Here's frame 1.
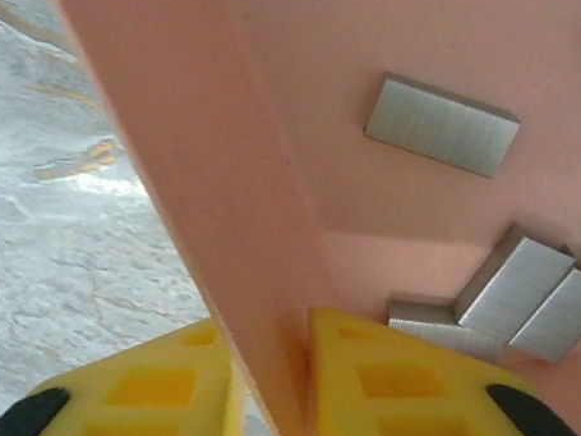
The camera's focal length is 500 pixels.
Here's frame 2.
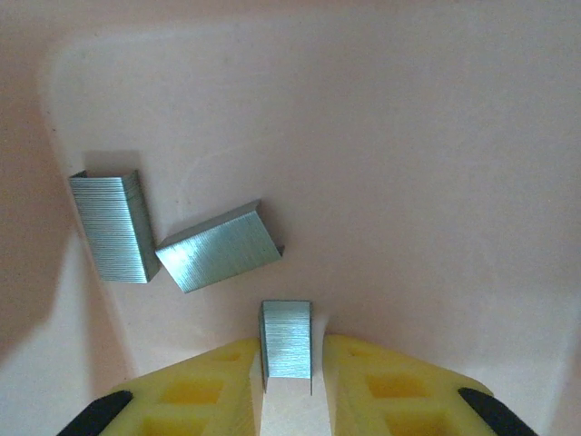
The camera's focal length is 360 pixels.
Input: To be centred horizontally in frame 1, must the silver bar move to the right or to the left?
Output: left
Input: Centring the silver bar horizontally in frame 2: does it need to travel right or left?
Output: right
